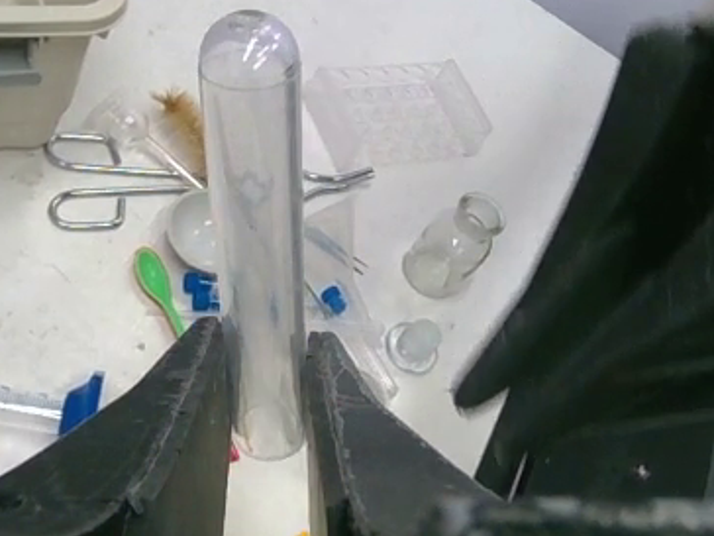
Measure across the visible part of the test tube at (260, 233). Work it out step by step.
Actual span ≈ 1.1 cm
Opposite edges: (219, 235), (301, 233)
Span in the image = √((301 − 219)² + (235 − 233)²) = 82 px
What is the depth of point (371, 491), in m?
0.077
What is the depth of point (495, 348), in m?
0.249
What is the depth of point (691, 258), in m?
0.220
